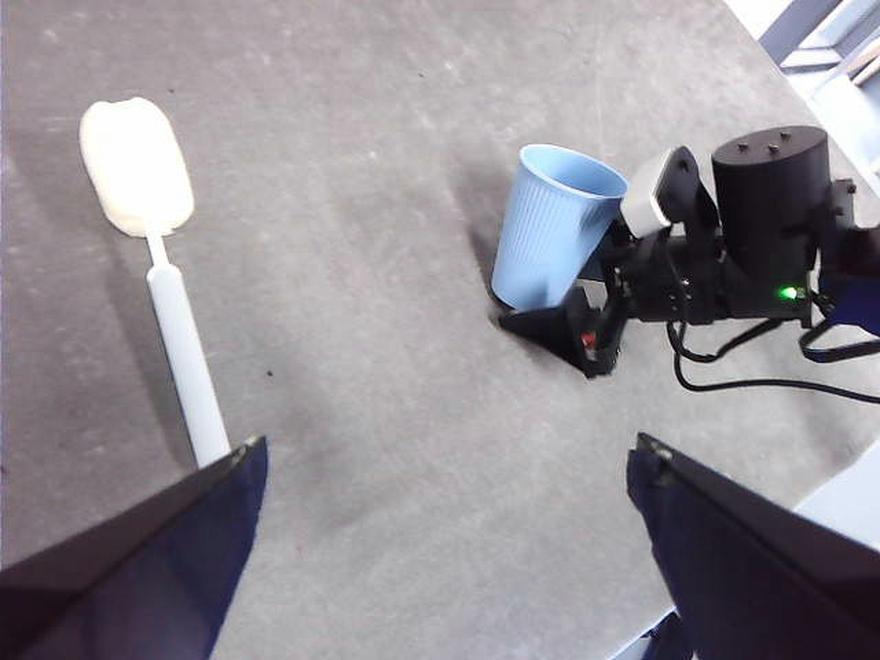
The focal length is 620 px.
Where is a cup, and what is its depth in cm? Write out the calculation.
Location: (550, 227)
Opposite edges: (540, 309), (577, 153)
Apparent span = sqrt((577 - 540)^2 + (309 - 153)^2) = 160 px
True span: about 12.2 cm
Depth = focal length * true span / apparent span = 620 * 12.2 / 160 = 47.3 cm
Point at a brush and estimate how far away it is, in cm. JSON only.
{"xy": [180, 345], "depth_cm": 37.0}
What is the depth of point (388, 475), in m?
0.40
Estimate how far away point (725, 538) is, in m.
0.10
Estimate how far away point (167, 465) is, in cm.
35.5
